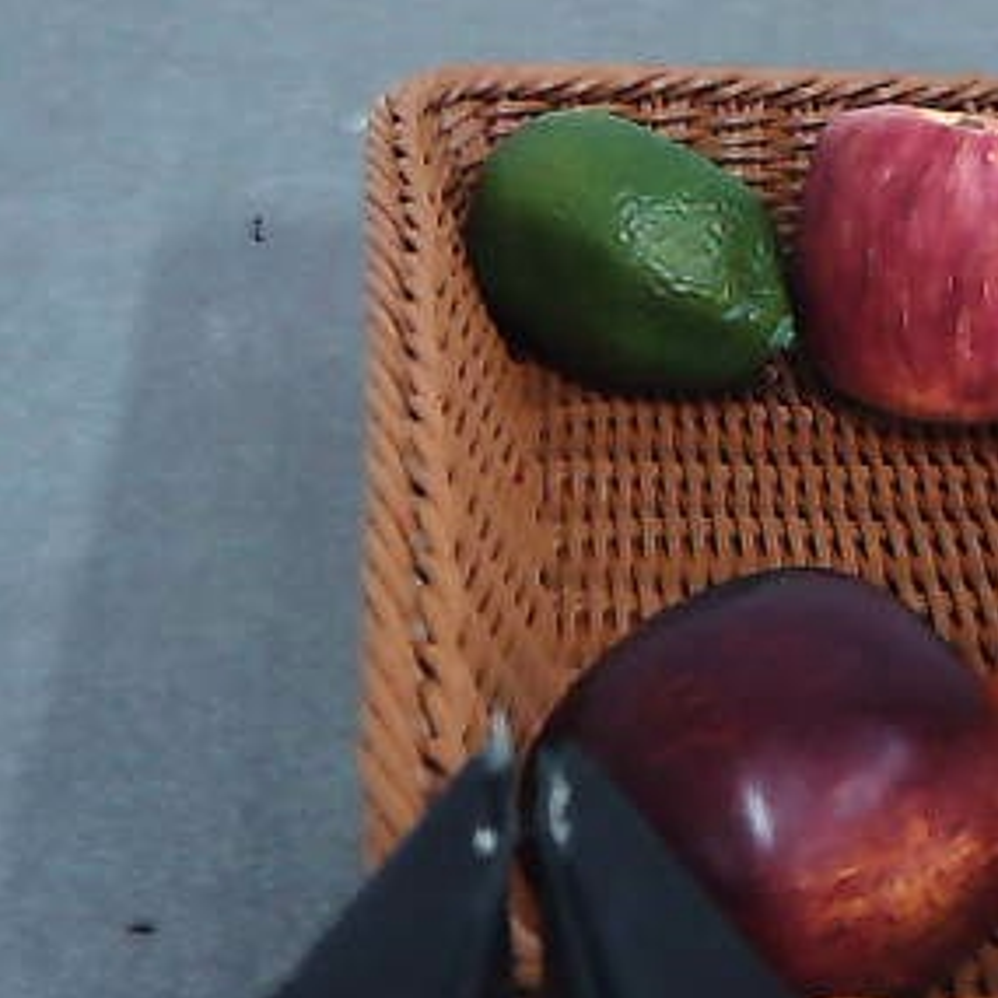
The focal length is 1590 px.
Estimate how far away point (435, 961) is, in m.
0.09
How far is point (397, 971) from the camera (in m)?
0.09
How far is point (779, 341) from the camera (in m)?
0.35
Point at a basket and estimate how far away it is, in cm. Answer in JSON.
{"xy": [541, 506], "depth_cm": 33.7}
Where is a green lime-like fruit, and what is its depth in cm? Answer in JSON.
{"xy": [625, 257], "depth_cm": 35.0}
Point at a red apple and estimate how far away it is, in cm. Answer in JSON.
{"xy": [961, 232], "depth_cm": 33.1}
